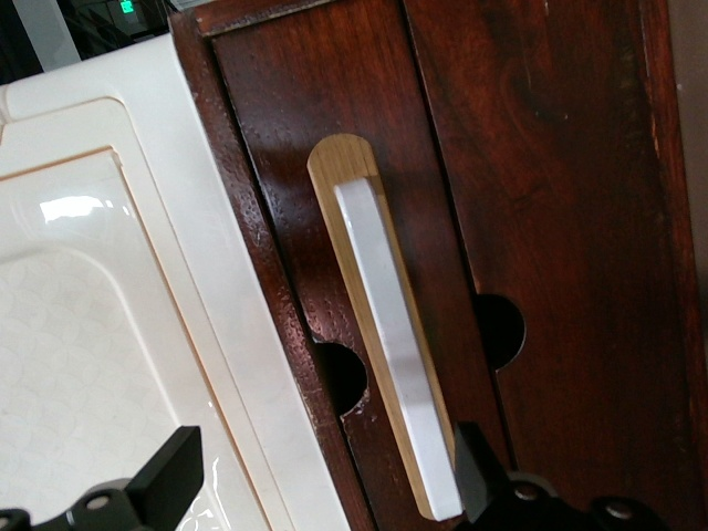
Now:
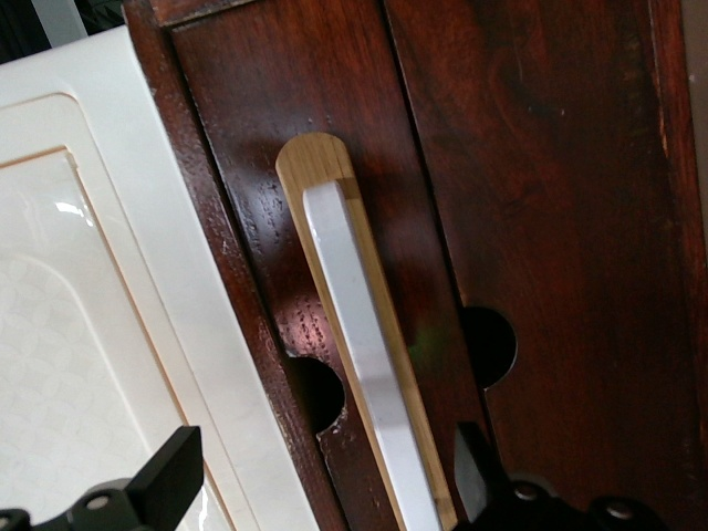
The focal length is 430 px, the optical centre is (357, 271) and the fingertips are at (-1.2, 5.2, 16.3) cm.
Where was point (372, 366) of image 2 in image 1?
[399, 346]
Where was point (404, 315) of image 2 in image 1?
[422, 303]
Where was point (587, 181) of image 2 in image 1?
[588, 179]
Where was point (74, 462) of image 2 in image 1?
[111, 446]
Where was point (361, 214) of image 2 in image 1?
[385, 209]
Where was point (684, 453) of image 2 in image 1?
[675, 427]
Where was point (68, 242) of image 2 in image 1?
[110, 236]
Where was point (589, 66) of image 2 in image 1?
[589, 75]
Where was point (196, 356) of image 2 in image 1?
[228, 342]
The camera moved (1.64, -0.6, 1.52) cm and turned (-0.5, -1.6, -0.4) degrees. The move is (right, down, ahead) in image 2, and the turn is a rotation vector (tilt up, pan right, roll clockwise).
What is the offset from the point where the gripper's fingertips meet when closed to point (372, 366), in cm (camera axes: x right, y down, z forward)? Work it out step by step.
In image 1: (399, 346)
Lens distortion: small
With the camera's turn undone = (399, 346) rotated by (0.5, 1.6, 0.4) degrees = (411, 343)
Disparity in x = 411 - 372 = 39 px
Pixels from centre = 411 - 357 = 54 px
Depth = (focal length * move right - pixels from centre * move ahead) / disparity = (430 * 1.64 - 54 * 1.52) / 39 = (705.2 - 82.08) / 39 = 623.12 / 39 = 16.0 cm
Right of the camera = (x - centre x) * depth / focal length = (372 - 357) * 16.0 / 430 = 0.6 cm
Down from the camera = (y - centre y) * depth / focal length = (366 - 271) * 16.0 / 430 = 3.5 cm
From the fingertips = (right, down, depth) - fingertips = (0.6, 3.5, 16.0) - (-1.2, 5.2, 16.3) = (1.8, -1.7, -0.3) cm
Would closing now pinch that exact spot? maybe
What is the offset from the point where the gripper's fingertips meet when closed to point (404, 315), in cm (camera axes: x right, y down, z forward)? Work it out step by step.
In image 1: (422, 303)
Lens distortion: small
With the camera's turn undone = (422, 303) rotated by (0.5, 1.6, 0.4) degrees = (434, 300)
Disparity in x = 434 - 404 = 30 px
Pixels from centre = 434 - 357 = 77 px
Depth = (focal length * move right - pixels from centre * move ahead) / disparity = (430 * 1.64 - 77 * 1.52) / 30 = (705.2 - 117.04) / 30 = 588.16 / 30 = 19.6 cm
Right of the camera = (x - centre x) * depth / focal length = (404 - 357) * 19.6 / 430 = 2.1 cm
Down from the camera = (y - centre y) * depth / focal length = (315 - 271) * 19.6 / 430 = 2.0 cm
From the fingertips = (right, down, depth) - fingertips = (2.1, 2.0, 19.6) - (-1.2, 5.2, 16.3) = (3.3, -3.2, 3.3) cm
Would closing now pinch that exact spot? no
